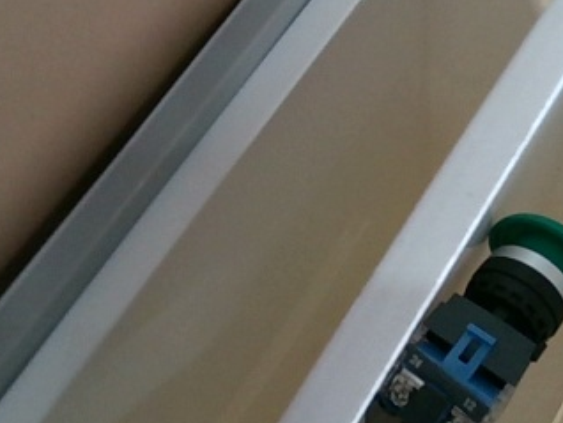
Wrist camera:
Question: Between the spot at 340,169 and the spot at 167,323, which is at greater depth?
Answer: The spot at 340,169

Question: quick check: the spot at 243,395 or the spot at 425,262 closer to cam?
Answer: The spot at 425,262

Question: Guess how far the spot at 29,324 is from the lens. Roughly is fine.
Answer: 160mm

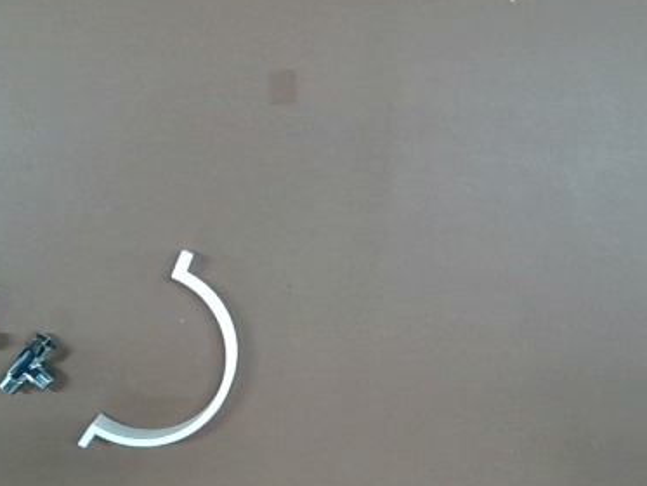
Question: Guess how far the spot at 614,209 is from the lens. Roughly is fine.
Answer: 610mm

